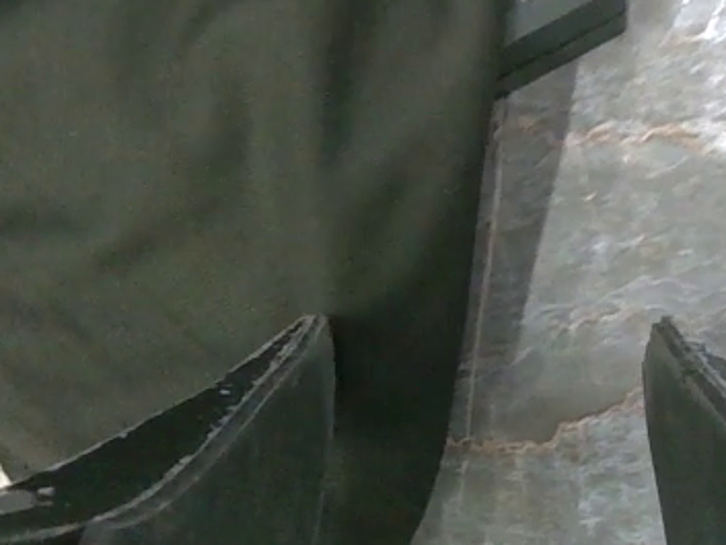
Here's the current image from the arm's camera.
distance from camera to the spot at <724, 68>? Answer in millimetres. 164 mm
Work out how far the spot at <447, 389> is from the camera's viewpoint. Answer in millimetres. 159 mm
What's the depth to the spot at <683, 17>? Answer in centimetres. 16.8 cm
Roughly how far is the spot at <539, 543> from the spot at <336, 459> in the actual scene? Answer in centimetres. 4.3 cm
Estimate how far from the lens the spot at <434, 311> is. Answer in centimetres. 15.5 cm
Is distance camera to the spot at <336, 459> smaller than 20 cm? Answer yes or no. yes
